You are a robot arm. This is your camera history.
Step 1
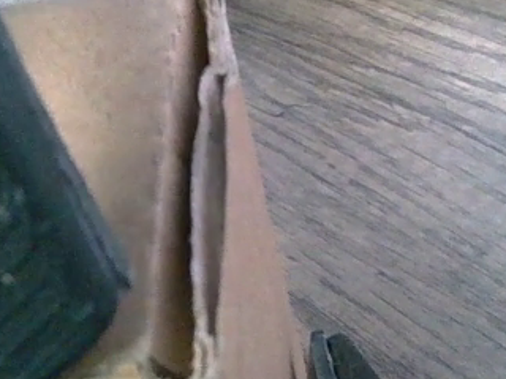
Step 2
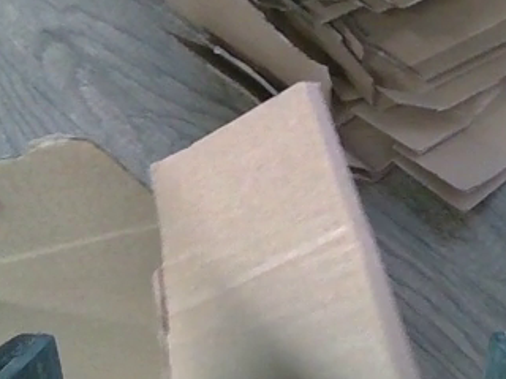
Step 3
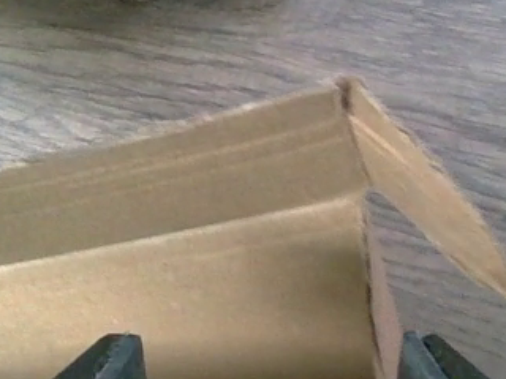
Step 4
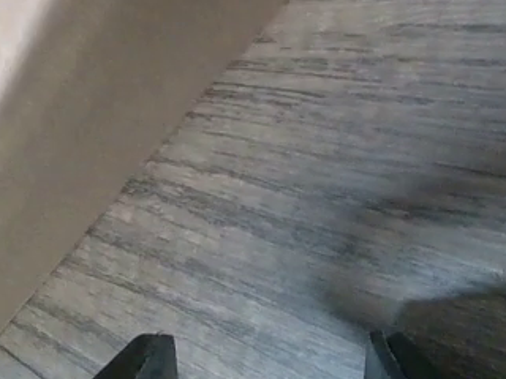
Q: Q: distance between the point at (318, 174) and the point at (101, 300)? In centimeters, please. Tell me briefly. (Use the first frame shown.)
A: Around 13.2 cm.
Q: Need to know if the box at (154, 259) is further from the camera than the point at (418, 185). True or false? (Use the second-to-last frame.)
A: True
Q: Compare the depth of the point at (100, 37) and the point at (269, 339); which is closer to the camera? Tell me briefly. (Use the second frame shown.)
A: The point at (269, 339) is closer.
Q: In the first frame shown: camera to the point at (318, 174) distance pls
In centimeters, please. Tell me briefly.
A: The depth is 16.7 cm.
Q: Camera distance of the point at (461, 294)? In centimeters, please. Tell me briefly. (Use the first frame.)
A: Looks like 13.9 cm.
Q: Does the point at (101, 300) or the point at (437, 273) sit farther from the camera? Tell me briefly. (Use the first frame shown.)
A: It's the point at (437, 273).
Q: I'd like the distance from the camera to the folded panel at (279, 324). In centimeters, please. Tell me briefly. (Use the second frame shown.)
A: It's roughly 12.6 cm from the lens.
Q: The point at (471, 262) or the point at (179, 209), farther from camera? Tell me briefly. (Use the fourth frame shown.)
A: Farther: the point at (179, 209)
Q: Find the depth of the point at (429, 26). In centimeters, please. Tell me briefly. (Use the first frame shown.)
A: 19.6 cm, roughly.
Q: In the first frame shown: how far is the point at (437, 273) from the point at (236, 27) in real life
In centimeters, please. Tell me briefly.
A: About 11.5 cm.
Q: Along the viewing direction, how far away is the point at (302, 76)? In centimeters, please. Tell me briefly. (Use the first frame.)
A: Approximately 19.3 cm.
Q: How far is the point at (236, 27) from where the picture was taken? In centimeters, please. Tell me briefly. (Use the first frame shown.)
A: I'd estimate 21.4 cm.
